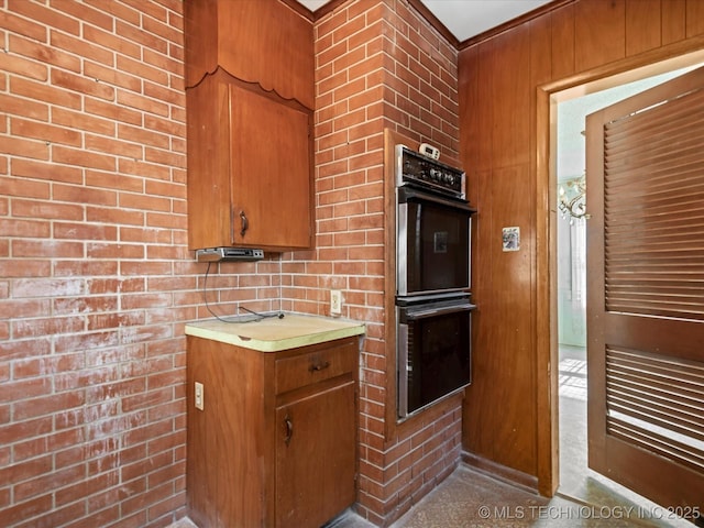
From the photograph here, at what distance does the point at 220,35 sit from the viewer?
64.1 inches

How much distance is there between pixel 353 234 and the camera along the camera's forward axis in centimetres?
189

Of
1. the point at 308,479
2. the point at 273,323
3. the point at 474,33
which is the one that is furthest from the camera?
the point at 474,33

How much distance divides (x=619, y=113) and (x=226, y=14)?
2108mm

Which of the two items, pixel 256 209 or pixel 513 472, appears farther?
pixel 513 472

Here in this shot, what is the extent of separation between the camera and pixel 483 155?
2.26 m

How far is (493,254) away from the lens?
7.26 ft

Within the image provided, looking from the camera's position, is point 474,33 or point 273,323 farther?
point 474,33

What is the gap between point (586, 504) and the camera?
1921 mm

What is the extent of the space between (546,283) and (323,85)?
5.47 feet

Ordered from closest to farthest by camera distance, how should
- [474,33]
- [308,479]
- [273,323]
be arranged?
[308,479] → [273,323] → [474,33]

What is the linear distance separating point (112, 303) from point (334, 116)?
1.43 meters

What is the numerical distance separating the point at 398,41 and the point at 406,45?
0.23 feet

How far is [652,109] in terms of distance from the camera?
1.86 meters

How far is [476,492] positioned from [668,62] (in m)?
2.40

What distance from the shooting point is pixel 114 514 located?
5.27ft

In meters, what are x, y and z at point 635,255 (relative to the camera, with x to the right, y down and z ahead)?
(1.50, -0.04, 1.92)

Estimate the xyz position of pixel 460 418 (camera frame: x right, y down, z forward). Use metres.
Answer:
(0.70, 0.99, 2.33)

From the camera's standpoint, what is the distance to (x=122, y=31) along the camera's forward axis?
164 cm

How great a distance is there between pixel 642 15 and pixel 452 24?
0.93 metres

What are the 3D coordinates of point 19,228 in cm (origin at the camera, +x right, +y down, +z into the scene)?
(-128, -14, 139)

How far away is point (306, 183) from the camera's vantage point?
201 centimetres
